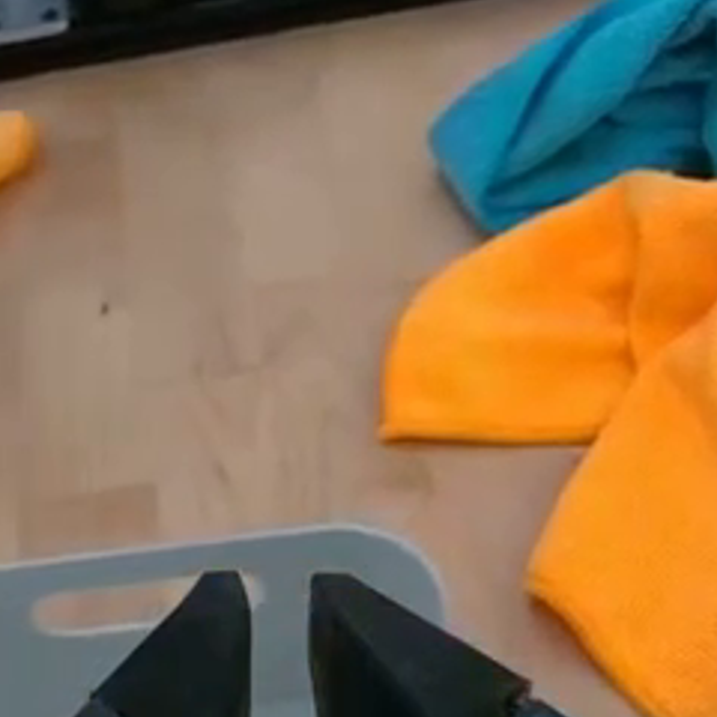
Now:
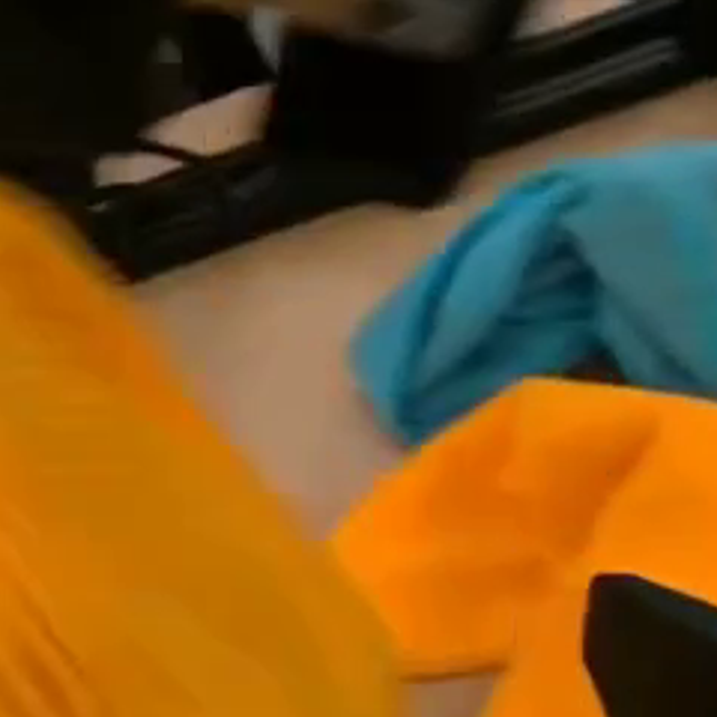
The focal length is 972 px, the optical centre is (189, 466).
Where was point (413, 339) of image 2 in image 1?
[518, 119]
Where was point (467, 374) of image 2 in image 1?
[558, 168]
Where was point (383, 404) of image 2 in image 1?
[468, 187]
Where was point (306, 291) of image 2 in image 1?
[373, 77]
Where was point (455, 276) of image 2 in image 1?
[574, 56]
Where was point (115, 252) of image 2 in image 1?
[168, 5]
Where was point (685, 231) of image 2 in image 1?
out of view
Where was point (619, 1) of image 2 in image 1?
out of view
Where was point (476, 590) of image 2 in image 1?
[559, 368]
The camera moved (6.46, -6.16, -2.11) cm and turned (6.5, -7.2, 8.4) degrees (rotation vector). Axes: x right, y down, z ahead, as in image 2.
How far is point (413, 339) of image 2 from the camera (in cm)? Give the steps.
Same point in image 1: (518, 119)
Lens distortion: small
Corrected for the turn = (518, 119) rotated by (-6.5, 7.2, -8.4) degrees = (597, 172)
Parallax in x = 597 − 413 = 184 px
Pixels from centre = 597 − 189 = 408 px
Depth = (focal length × move right − pixels from centre × move ahead) ÷ parallax = (972 × 6.46 − 408 × (-2.11)) ÷ 184 = (6279.12 − (-860.88)) ÷ 184 = 7140 ÷ 184 = 38.8 cm
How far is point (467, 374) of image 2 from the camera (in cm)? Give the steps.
Same point in image 1: (558, 168)
Lens distortion: small
Corrected for the turn = (558, 168) rotated by (-6.5, 7.2, -8.4) degrees = (649, 212)
Parallax in x = 649 − 467 = 182 px
Pixels from centre = 649 − 189 = 460 px
Depth = (focal length × move right − pixels from centre × move ahead) ÷ parallax = (972 × 6.46 − 460 × (-2.11)) ÷ 182 = (6279.12 − (-970.6)) ÷ 182 = 7249.72 ÷ 182 = 39.8 cm
